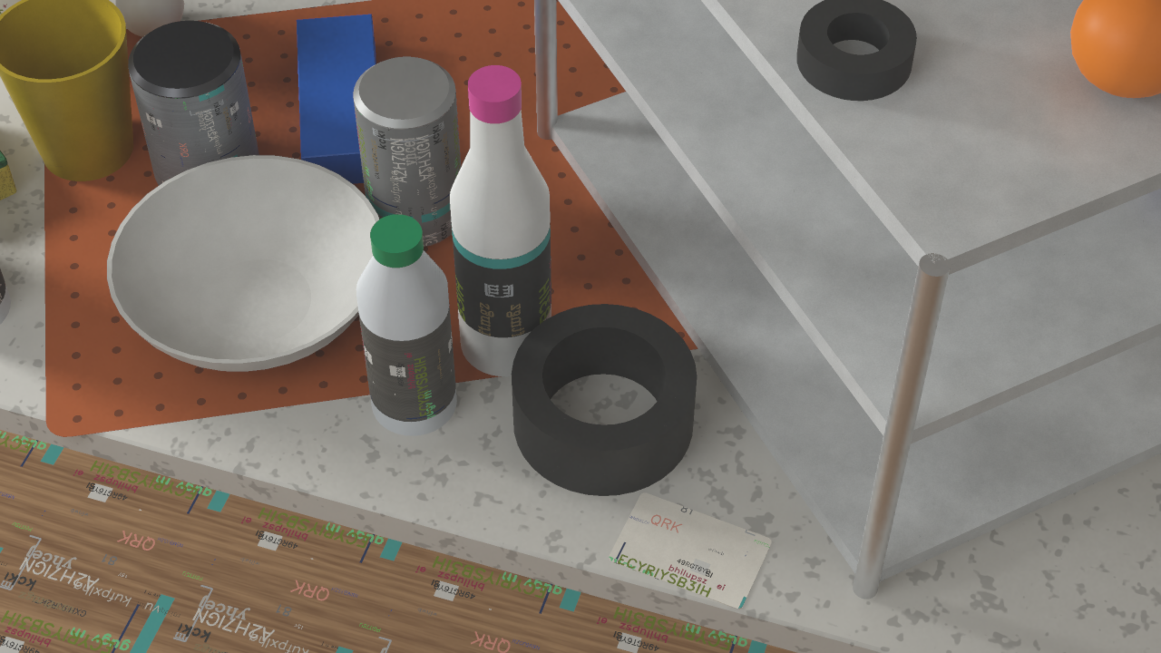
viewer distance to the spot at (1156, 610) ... 1.15m
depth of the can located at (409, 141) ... 1.25m
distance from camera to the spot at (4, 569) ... 2.27m
